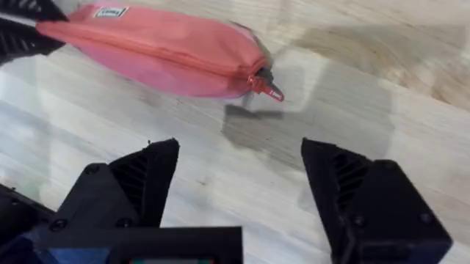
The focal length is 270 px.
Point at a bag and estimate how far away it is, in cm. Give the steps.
Position in the image: (158, 48)
Edges: (37, 27), (261, 69)
Size in the image = sqrt((261 - 37)^2 + (69 - 27)^2) = 228 px
Actual size: about 21.9 cm
Distance from the camera = focal length * actual size / size in the image = 270 * 21.9 / 228 = 25.9 cm
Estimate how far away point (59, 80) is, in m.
0.384
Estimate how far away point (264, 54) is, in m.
0.311
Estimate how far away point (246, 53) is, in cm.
26.9
